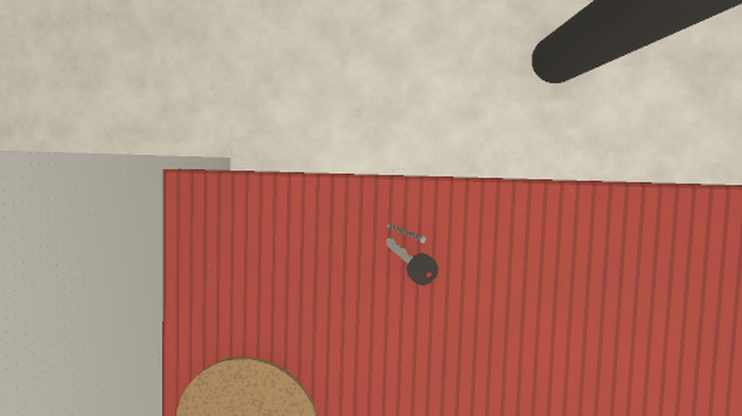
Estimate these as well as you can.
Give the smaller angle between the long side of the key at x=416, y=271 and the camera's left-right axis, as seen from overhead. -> 41°
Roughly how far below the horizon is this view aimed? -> 84°
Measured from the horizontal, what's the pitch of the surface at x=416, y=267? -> 1°
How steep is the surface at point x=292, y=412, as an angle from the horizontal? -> 0°
